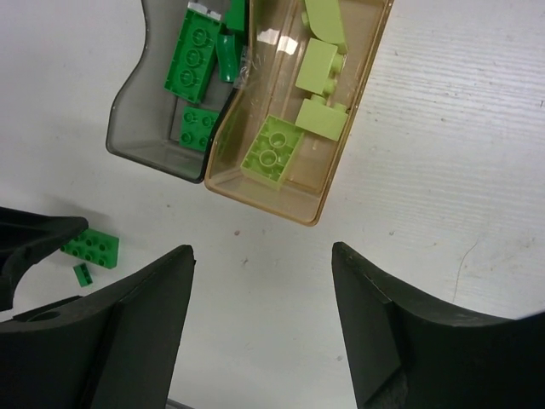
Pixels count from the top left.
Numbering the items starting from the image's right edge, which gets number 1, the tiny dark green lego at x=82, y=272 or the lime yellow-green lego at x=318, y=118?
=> the lime yellow-green lego
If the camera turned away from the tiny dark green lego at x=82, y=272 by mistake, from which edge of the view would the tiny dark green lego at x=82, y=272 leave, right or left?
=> left
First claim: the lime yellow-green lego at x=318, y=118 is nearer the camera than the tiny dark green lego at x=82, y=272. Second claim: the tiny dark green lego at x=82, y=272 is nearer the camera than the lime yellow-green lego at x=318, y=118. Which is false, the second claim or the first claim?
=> the second claim
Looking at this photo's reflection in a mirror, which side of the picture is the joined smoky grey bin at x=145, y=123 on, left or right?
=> right
